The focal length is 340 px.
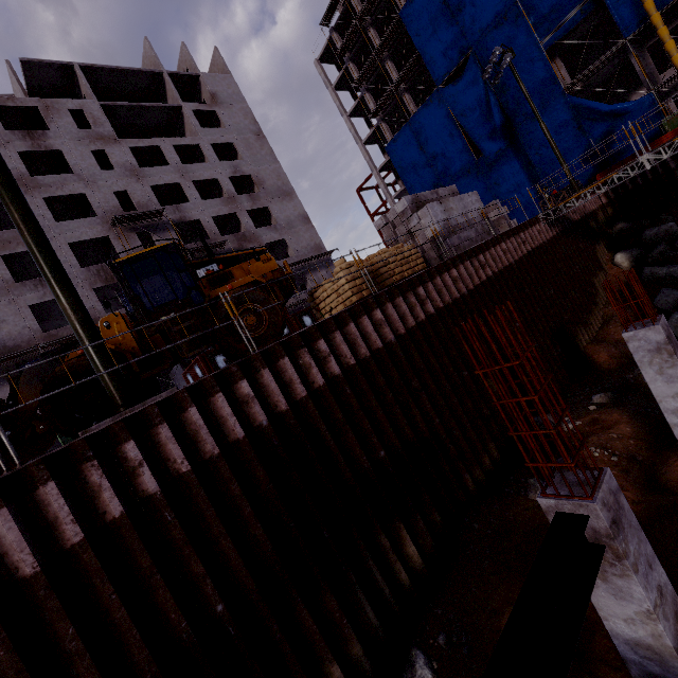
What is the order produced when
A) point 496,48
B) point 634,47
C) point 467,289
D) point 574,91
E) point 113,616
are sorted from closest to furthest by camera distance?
point 113,616 → point 467,289 → point 496,48 → point 634,47 → point 574,91

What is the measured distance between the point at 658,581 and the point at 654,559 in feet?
0.64

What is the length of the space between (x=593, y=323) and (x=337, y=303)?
13606mm

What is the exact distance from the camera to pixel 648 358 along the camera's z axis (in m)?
6.76

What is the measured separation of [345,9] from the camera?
38438 millimetres

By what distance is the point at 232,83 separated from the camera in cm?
3981

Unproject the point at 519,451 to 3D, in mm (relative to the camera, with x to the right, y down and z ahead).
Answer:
(5095, 3183, 9562)

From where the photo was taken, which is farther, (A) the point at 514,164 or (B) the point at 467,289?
(A) the point at 514,164

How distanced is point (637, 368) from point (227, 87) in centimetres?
4683

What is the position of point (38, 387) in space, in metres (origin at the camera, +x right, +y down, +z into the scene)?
(-7.32, 1.17, 8.26)

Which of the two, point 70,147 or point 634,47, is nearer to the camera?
point 634,47

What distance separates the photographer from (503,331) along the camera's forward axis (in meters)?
11.8

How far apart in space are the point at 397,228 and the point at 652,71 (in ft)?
88.6

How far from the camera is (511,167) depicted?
31.2 metres

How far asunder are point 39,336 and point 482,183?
39.4 meters

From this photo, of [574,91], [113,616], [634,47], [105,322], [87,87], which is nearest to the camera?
[113,616]

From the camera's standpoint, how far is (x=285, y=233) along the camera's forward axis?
37812mm

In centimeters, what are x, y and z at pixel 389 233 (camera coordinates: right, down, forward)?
(212, -444, 1428)

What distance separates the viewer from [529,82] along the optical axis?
28.0 meters

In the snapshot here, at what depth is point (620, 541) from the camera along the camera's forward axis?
347 cm

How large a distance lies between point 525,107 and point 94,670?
39028mm

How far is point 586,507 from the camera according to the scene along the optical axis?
3.52 metres

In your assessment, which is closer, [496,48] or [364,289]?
[364,289]
